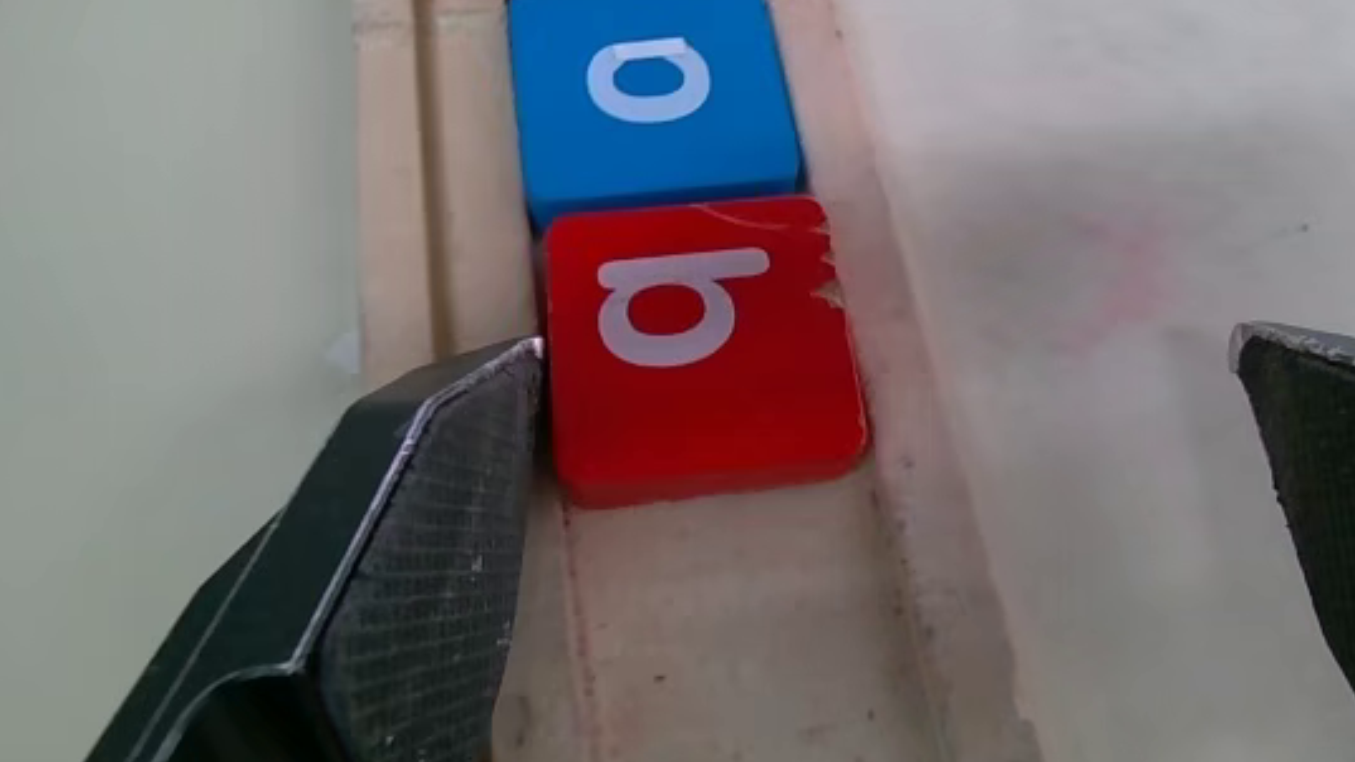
gripper aperture needed for the red letter block at (702, 369)? (Unit: meters) Round it. Just the number.
Answer: 0.03
